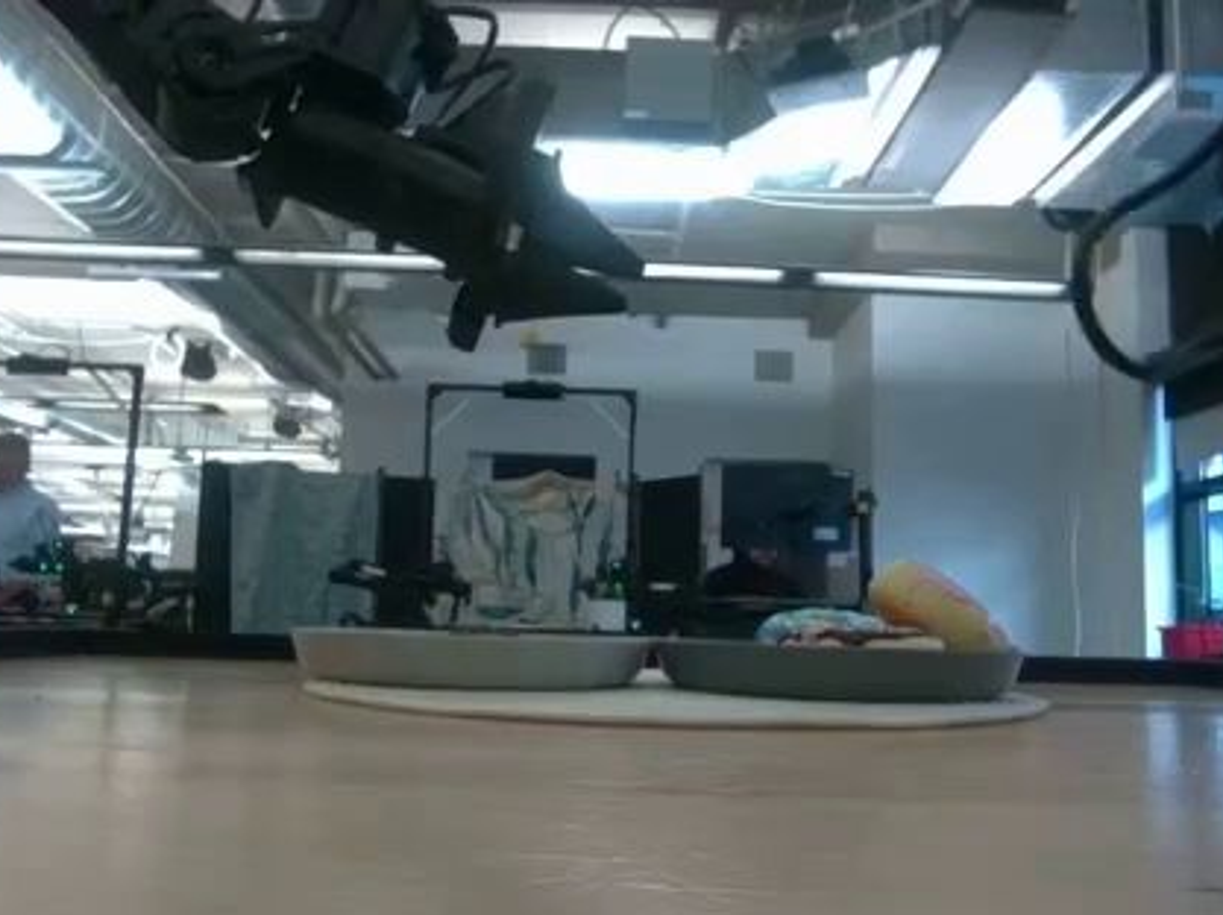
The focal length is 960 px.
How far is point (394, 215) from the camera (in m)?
0.520
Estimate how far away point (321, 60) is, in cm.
52.3
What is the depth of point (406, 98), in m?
0.544
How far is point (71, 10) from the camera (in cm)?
47.8
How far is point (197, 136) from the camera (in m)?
0.503
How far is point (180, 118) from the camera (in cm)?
49.2
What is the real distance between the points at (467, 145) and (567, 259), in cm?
8.5
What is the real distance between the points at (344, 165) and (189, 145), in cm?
8.5
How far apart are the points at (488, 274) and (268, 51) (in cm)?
16.0
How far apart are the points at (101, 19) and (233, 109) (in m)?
0.070
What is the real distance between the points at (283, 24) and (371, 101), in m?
0.058
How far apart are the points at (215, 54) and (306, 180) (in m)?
0.071
